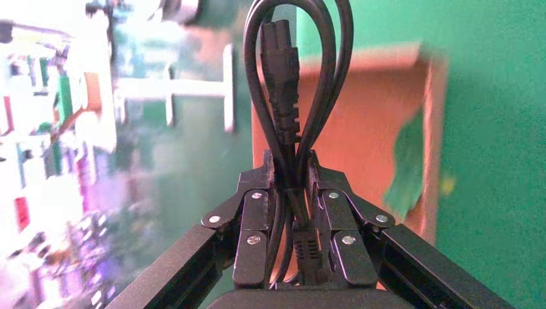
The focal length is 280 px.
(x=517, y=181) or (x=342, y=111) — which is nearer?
(x=517, y=181)

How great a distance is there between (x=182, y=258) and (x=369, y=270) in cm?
5.7

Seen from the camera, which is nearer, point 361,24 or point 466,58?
point 466,58

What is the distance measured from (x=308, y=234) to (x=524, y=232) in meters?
0.16

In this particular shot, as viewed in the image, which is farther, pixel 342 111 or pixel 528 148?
pixel 342 111

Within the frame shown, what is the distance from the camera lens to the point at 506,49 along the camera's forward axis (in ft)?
0.60

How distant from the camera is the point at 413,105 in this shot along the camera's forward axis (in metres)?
0.23

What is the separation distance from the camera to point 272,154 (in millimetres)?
153

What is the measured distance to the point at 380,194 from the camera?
0.861 ft

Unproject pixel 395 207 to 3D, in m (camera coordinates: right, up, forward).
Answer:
(0.111, -0.045, 0.253)

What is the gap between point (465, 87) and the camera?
0.660ft

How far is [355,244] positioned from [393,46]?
0.20 m

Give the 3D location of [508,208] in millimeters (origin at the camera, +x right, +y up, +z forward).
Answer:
(166, -36, 196)

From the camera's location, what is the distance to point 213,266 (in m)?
0.10

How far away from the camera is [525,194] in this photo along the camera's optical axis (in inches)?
7.43

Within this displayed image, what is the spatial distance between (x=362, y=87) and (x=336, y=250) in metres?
0.20

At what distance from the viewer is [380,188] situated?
26.1cm
